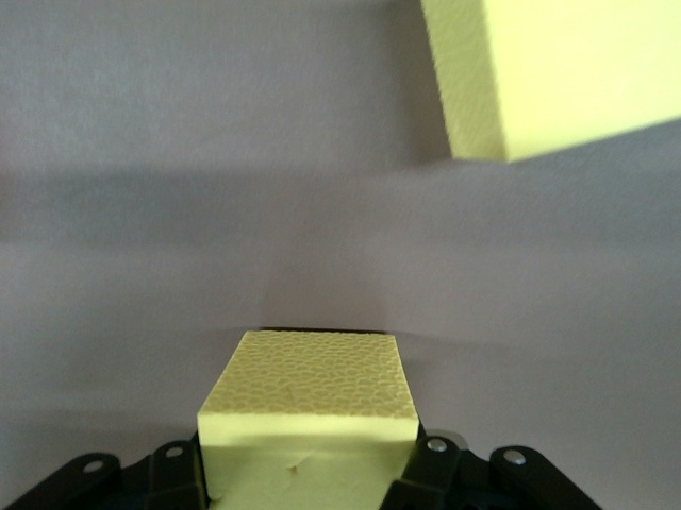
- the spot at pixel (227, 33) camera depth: 0.147 m.
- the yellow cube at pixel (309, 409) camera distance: 0.108 m.
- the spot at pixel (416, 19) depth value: 0.143 m.
